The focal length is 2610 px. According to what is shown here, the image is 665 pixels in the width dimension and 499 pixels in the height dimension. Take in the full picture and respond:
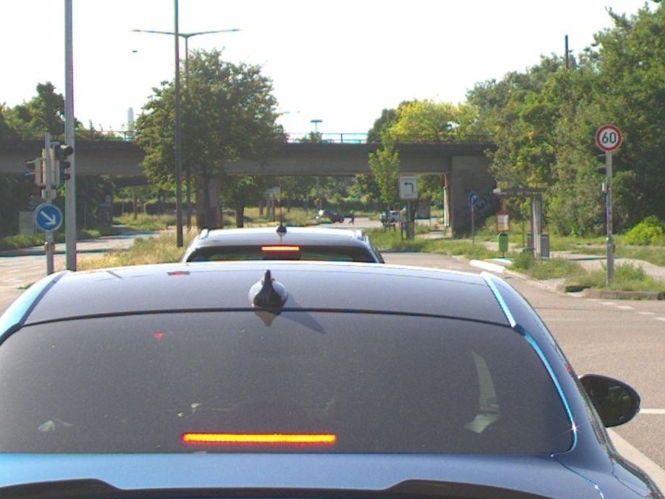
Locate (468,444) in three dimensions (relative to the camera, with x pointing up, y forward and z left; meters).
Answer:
(-0.38, 5.07, -0.26)

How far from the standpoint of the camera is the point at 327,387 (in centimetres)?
470

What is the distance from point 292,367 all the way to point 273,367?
38 mm

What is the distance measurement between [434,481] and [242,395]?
0.50m

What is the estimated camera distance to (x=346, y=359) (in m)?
5.27

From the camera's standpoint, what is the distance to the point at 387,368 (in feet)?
17.1

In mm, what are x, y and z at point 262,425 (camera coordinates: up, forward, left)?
(-306, 4584, 123)

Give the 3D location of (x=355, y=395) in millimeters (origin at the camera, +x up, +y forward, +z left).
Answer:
(-273, 4918, -43)

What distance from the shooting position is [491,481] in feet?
16.1

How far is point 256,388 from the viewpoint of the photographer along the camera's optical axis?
483cm

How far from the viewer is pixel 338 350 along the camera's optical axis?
16.0 ft

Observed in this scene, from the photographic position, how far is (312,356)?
5048 mm

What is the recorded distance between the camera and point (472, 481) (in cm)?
489

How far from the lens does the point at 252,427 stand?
4.75 metres
